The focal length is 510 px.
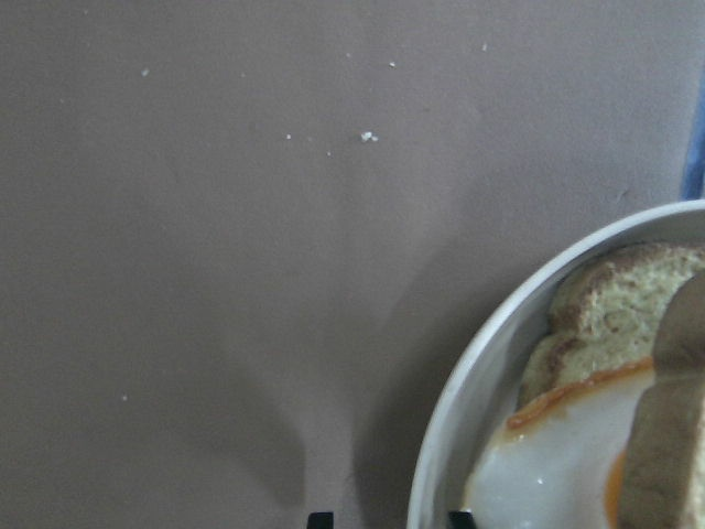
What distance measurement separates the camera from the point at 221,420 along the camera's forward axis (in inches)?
6.36

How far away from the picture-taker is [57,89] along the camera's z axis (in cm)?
14.6

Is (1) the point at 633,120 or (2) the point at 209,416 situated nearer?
(2) the point at 209,416

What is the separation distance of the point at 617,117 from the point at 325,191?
107 millimetres

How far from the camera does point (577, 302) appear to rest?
0.147m

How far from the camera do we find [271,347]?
163 mm

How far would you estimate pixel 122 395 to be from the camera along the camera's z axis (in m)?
0.155

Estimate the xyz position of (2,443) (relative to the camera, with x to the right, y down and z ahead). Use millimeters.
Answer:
(-103, 52, 150)

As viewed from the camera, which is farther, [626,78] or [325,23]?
[626,78]

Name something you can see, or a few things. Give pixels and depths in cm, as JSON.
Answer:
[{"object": "white egg", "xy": [540, 477], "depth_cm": 14.5}]

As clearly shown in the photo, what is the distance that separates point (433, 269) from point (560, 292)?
40 millimetres

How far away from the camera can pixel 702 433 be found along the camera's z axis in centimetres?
10.7

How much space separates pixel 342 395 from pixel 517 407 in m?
0.056

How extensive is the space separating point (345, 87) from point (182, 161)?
55 mm

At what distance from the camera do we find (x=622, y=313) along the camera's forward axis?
144mm

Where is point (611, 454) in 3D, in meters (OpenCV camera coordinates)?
(0.071, 0.051, 0.139)

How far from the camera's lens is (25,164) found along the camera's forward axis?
14.6 cm
